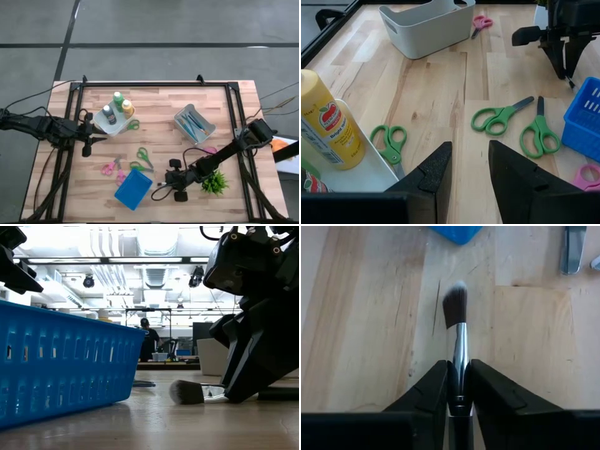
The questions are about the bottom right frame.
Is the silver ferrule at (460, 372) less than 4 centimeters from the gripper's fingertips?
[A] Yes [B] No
A
